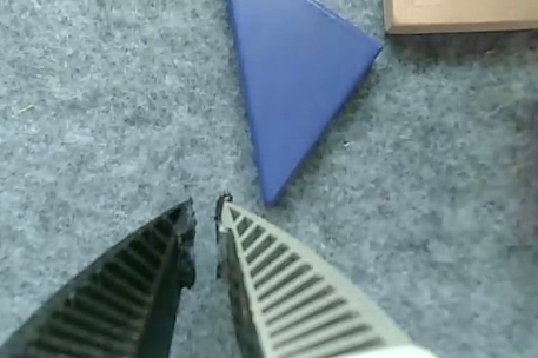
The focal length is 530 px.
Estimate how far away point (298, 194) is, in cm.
13.3
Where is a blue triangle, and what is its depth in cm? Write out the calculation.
Location: (306, 59)
Edge pixels: (240, 74), (379, 48)
Span in the image = √((379 - 240)² + (74 - 48)²) = 141 px
True span ≈ 3.3 cm
Depth = focal length · true span / span in the image = 530 · 3.3 / 141 = 12.4 cm
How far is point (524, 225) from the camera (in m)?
0.130
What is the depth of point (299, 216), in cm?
13.3
